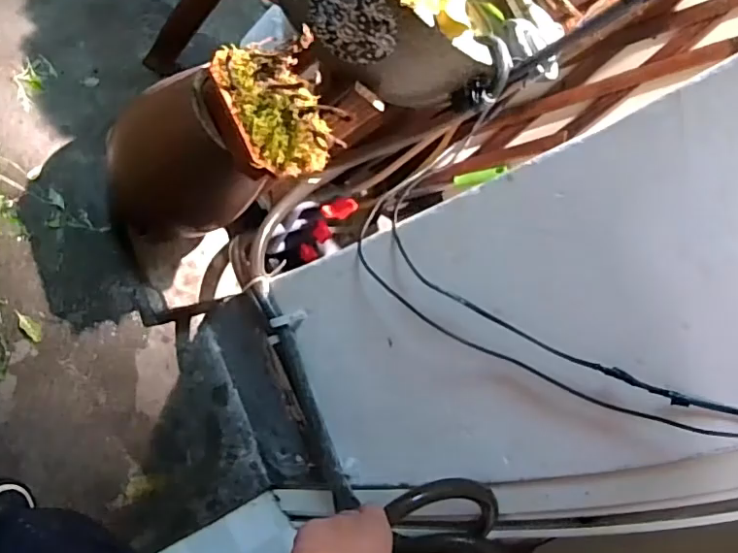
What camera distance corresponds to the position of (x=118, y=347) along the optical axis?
2.516ft

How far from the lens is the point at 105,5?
2.916ft

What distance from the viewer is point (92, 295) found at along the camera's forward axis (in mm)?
761

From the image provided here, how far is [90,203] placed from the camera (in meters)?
0.774

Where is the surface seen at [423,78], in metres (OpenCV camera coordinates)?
(0.072, -0.231, 0.685)

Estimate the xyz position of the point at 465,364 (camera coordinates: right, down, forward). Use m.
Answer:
(0.097, 0.086, 0.582)

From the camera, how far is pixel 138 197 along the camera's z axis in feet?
2.316

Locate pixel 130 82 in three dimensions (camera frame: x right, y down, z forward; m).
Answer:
(-0.382, -0.320, 0.886)

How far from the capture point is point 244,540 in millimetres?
857

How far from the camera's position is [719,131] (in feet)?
1.234

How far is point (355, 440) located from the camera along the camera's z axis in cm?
73.1

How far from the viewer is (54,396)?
2.253 feet
